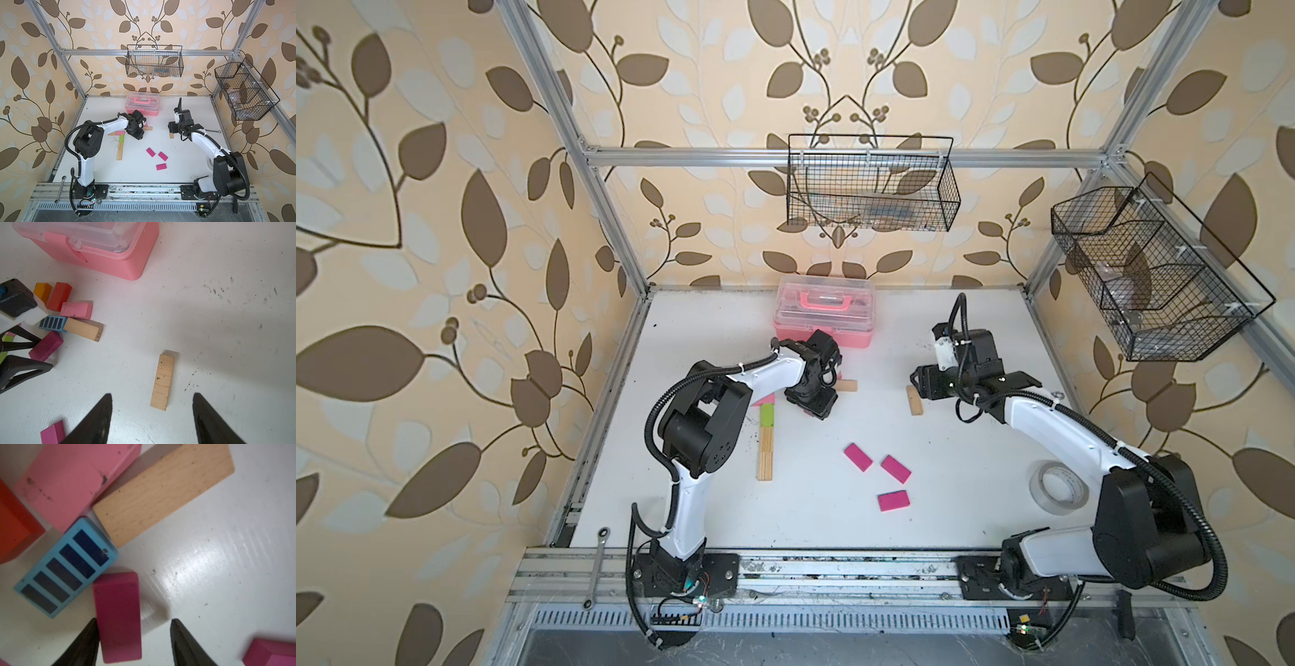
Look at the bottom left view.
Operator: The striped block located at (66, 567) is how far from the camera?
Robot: Estimated at 6.5 cm.
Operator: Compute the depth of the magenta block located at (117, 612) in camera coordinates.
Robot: About 7.6 cm from the camera.
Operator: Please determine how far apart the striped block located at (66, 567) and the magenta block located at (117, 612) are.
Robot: About 4.0 cm.
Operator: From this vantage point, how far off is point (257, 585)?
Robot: It's 10.7 cm away.
